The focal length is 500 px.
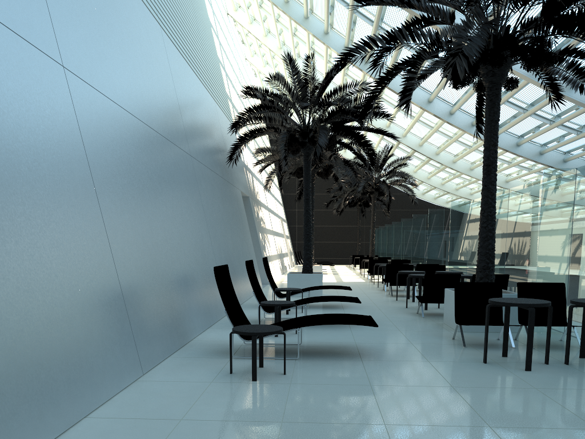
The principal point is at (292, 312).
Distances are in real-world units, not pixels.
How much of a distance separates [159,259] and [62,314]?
278cm

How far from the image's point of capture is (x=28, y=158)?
4.07m

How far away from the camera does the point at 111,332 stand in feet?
16.0

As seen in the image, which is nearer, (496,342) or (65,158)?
(65,158)

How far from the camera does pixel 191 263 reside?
8.34 m

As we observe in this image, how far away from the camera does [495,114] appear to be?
327 inches

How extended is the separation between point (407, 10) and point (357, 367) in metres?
11.8

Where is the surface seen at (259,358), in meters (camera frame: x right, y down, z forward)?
(-0.38, 0.54, 5.80)

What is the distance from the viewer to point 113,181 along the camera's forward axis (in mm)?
5742

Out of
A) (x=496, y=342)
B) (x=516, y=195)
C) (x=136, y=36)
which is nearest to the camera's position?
(x=496, y=342)

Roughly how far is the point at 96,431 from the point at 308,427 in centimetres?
162

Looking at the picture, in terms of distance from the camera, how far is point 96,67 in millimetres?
5955

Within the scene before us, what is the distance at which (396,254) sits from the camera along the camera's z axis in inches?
982

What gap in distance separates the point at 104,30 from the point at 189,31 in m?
7.32

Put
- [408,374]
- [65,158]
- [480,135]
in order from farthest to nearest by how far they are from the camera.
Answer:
[480,135], [408,374], [65,158]

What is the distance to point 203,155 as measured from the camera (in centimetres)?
1127

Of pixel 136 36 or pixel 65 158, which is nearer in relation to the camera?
pixel 65 158

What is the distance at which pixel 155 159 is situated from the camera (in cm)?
757

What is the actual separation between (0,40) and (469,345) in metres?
6.41

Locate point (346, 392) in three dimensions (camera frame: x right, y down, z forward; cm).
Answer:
(52, 78, 484)

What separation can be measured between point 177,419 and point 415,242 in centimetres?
1661

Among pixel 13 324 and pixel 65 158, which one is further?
pixel 65 158

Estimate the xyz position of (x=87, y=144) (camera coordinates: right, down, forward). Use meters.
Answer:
(-2.16, -1.77, 5.24)
